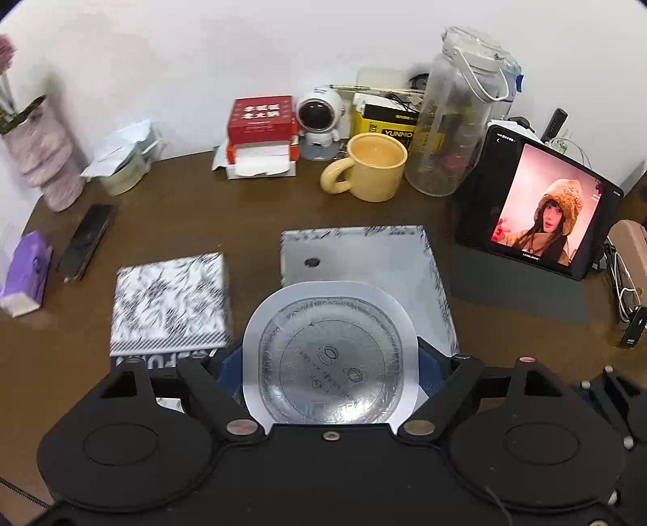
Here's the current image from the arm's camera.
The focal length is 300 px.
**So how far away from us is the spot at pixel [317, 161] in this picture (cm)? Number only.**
50.3

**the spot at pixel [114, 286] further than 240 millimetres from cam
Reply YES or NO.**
YES

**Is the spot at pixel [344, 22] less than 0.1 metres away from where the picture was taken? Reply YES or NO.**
NO

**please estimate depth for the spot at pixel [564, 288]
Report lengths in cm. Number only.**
40.5

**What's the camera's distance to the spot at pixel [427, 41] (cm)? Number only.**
38.4

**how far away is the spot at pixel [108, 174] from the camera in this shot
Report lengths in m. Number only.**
0.419

